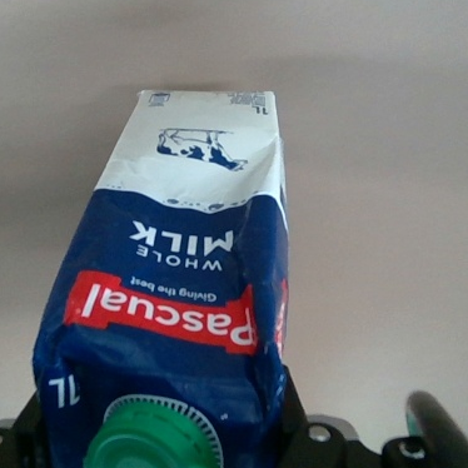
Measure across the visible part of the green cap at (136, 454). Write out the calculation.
Actual size: about 3.0 cm
Endpoints: (86, 454), (214, 454)
Size in pixels = 214 - 86 = 128 px
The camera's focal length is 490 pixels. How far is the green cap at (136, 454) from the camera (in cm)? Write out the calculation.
Depth = focal length * actual size / size in pixels = 490 * 3.0 / 128 = 11.5 cm
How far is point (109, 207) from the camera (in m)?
0.168
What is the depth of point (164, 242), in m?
0.154
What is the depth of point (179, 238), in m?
0.156
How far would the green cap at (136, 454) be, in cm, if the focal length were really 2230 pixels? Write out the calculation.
Depth = focal length * actual size / size in pixels = 2230 * 3.0 / 128 = 52.3 cm
